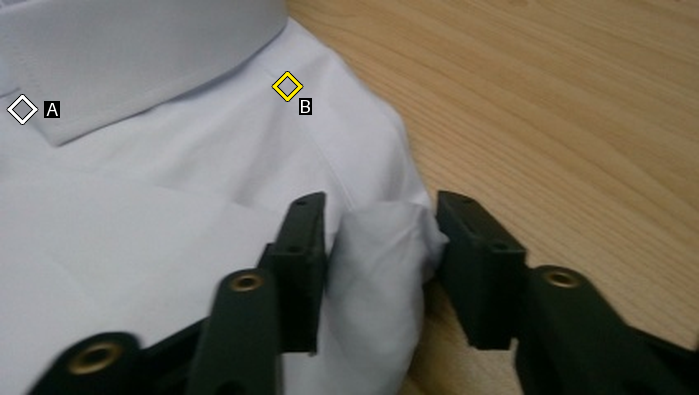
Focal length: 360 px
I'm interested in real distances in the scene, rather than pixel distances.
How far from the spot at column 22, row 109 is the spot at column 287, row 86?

112 mm.

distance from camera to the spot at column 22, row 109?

149 mm.

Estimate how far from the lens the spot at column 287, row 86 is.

146 mm.

